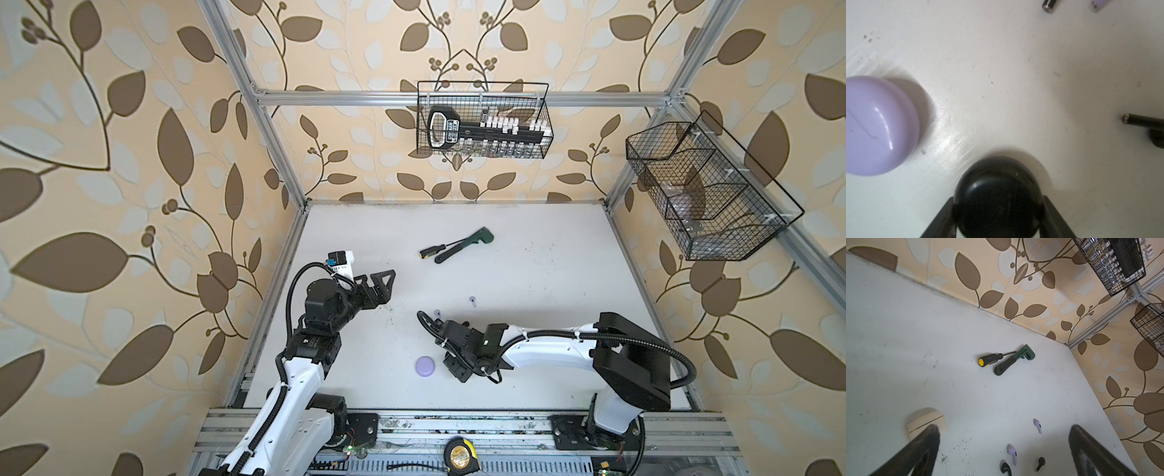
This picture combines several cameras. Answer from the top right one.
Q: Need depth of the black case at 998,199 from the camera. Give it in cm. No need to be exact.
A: It's roughly 8 centimetres from the lens.
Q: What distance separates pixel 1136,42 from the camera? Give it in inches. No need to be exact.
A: Maybe 4 inches.
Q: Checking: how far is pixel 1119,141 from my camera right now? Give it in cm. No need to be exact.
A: Estimated at 10 centimetres.
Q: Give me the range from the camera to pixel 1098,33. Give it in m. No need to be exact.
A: About 0.09 metres.
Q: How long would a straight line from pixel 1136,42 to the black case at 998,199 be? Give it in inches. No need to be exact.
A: Somewhere around 4 inches.
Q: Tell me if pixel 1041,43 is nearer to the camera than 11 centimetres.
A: Yes
